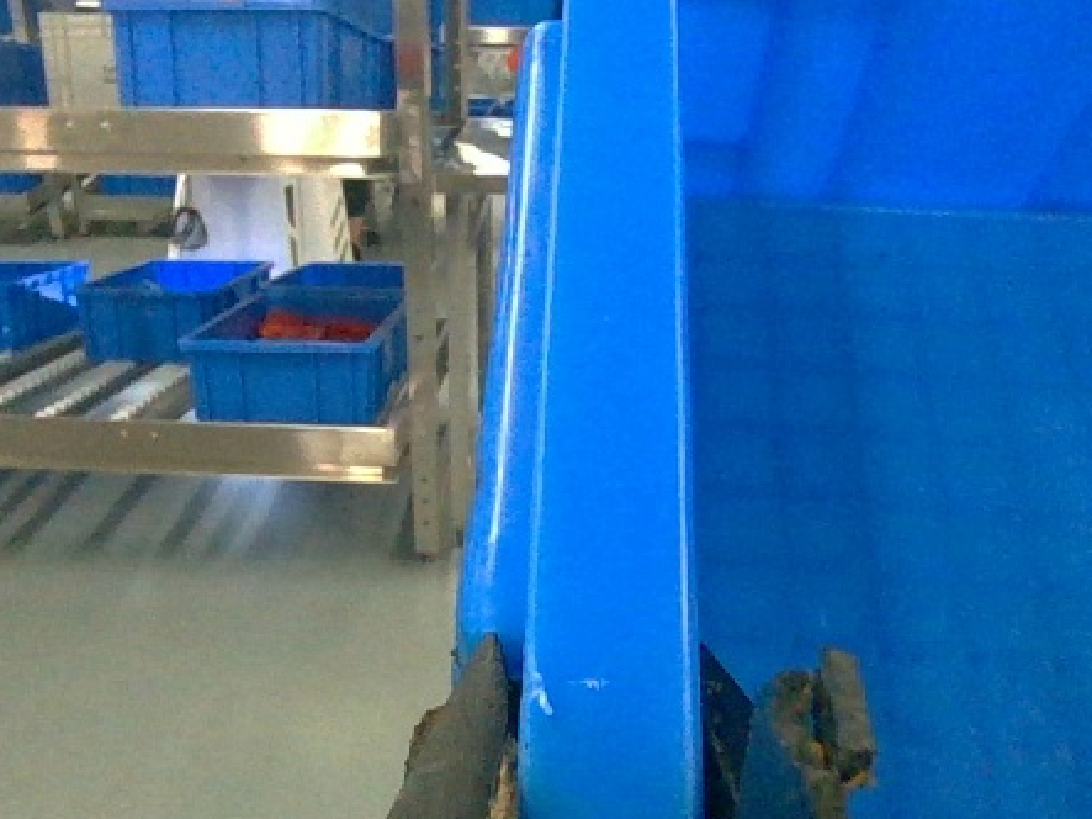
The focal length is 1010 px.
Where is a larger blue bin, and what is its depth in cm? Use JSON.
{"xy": [186, 50], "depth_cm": 150.6}
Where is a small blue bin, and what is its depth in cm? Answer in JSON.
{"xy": [250, 378], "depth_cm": 176.7}
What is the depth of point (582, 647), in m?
0.08
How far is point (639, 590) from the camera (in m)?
0.09
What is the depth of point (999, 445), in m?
0.28
